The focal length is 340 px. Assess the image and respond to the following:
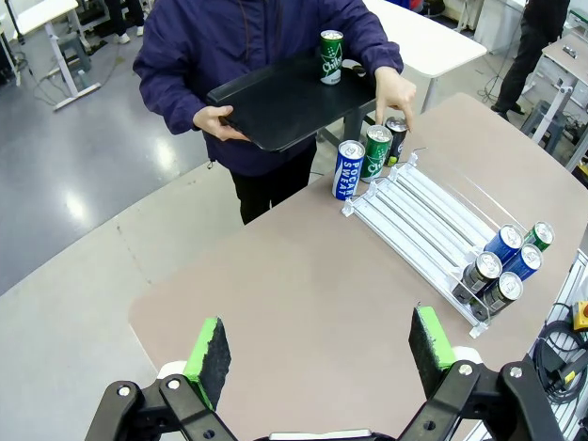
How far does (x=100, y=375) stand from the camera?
126.1 cm

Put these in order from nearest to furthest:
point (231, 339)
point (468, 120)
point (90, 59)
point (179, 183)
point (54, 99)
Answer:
point (231, 339), point (468, 120), point (179, 183), point (54, 99), point (90, 59)

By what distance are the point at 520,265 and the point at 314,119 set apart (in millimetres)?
511

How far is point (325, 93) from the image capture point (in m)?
0.77

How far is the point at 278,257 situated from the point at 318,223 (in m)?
0.11

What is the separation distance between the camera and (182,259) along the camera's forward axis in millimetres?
1612

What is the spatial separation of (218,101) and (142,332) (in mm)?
528

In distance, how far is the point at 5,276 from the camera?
4.899 feet

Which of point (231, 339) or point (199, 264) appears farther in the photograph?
point (199, 264)

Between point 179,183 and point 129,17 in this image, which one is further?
point 129,17

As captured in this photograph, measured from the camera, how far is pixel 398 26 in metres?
1.32

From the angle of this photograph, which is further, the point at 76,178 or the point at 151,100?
the point at 76,178

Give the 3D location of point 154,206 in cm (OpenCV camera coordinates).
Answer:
(-77.2, -8.0, 178.8)

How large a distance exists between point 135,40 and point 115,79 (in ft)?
2.64

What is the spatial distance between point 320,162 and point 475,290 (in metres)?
1.51

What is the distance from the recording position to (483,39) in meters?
3.16

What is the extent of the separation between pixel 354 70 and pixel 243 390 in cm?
78.0

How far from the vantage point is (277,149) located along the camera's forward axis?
676mm

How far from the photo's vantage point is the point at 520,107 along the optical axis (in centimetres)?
240.0

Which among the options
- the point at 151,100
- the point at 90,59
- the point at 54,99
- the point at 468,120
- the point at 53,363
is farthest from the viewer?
the point at 90,59

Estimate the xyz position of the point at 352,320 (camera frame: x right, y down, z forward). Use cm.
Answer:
(10.4, 17.8, 58.7)

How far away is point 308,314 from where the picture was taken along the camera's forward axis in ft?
1.94

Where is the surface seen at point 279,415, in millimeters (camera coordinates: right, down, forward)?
(-23, 316, 492)
